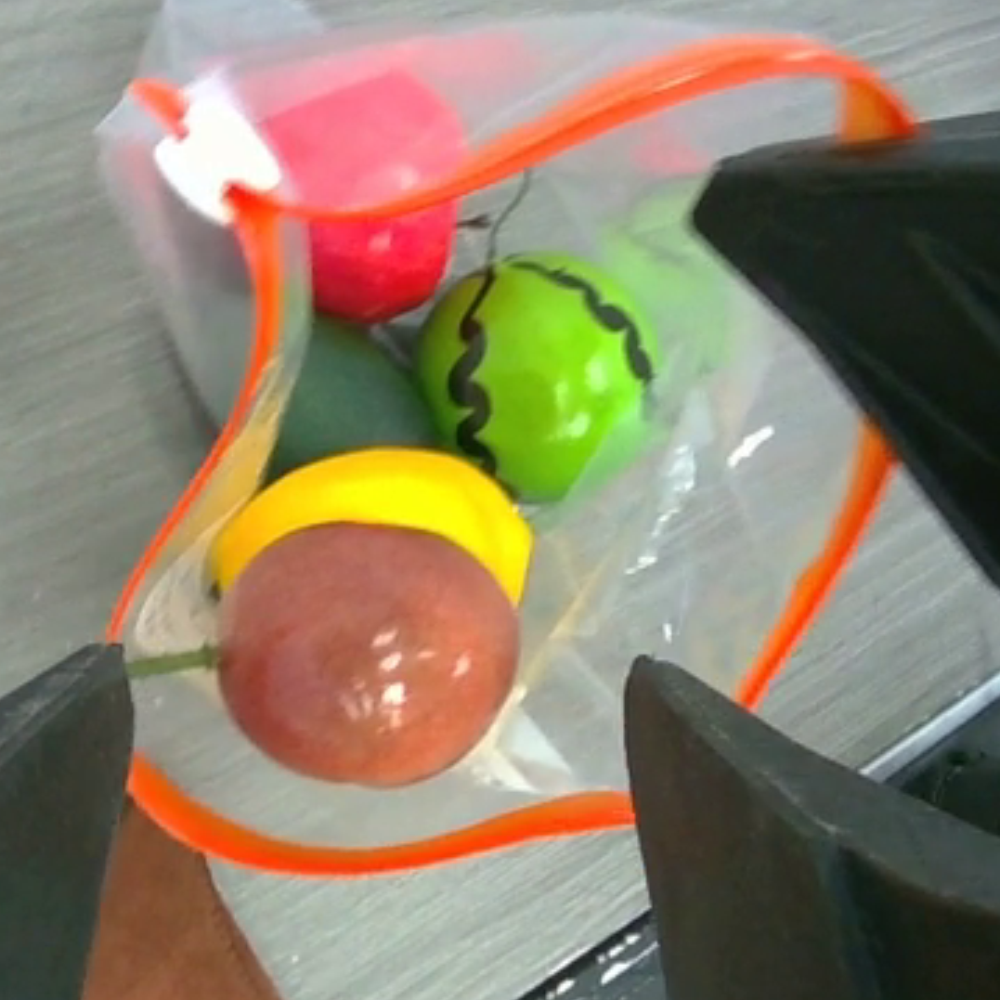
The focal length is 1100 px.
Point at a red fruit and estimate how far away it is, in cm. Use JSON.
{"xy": [369, 644], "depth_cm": 20.8}
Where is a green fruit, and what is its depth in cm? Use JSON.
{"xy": [536, 352], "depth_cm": 33.2}
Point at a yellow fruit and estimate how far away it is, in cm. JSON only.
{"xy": [394, 488], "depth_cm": 26.4}
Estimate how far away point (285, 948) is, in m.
0.367
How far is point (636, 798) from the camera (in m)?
0.142
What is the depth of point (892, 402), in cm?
16.0
